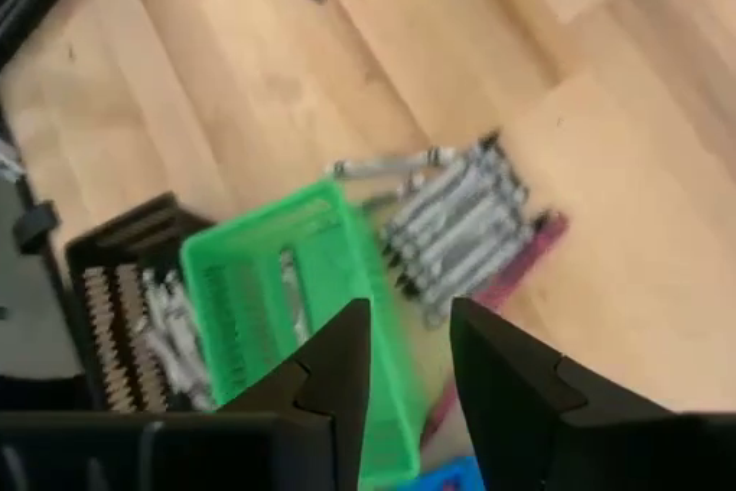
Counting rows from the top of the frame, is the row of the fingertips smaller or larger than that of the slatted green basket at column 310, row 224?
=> larger
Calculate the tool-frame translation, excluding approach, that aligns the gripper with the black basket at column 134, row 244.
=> left 7.2 inches and down 2.8 inches
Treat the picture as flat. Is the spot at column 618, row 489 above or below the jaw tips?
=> below
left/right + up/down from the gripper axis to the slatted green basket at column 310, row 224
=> left 1.8 inches and down 1.6 inches
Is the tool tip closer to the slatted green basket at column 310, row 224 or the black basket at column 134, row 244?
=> slatted green basket
